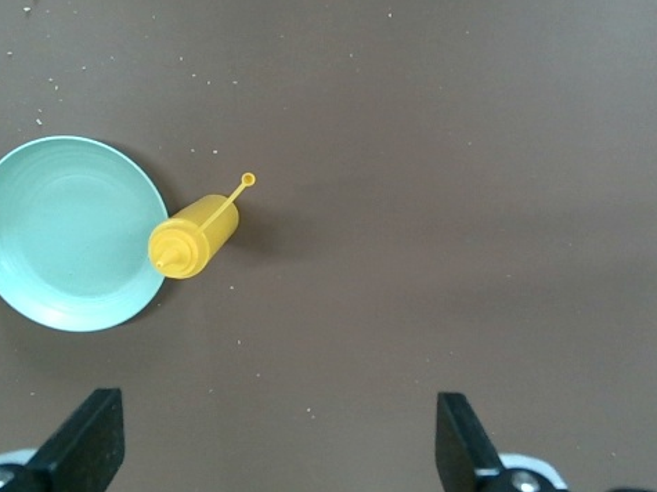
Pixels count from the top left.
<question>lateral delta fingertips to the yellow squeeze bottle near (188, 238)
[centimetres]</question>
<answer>Left: 8.4 centimetres</answer>
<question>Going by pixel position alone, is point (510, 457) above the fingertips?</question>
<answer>No</answer>
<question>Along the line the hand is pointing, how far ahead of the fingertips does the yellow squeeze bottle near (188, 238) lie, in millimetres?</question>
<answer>235 millimetres</answer>
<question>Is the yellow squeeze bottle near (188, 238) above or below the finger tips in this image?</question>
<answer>Above</answer>
